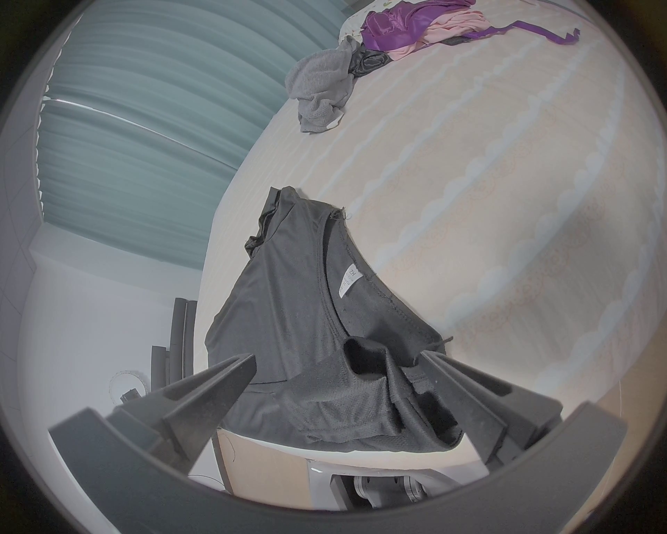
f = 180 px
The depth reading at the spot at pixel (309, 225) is 9.7 inches.
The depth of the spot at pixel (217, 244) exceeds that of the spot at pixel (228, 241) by 6.5 inches.
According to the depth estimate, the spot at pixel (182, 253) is 76.0 inches from the camera.
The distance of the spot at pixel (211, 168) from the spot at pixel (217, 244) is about 40.5 inches.
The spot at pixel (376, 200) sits 7.4 inches from the camera.
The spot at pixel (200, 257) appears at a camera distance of 82.9 inches.
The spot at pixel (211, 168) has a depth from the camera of 49.9 inches.
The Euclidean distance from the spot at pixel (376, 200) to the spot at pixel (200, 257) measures 104.7 inches.
